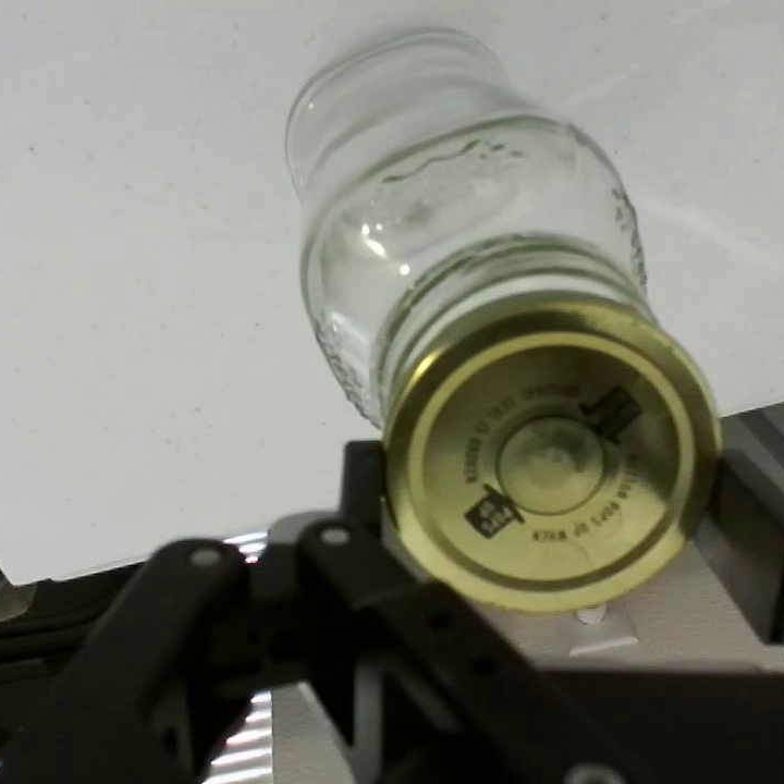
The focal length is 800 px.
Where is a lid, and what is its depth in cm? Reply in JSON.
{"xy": [567, 544], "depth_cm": 15.5}
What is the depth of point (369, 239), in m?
0.182
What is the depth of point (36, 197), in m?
0.296
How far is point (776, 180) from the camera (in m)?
0.340
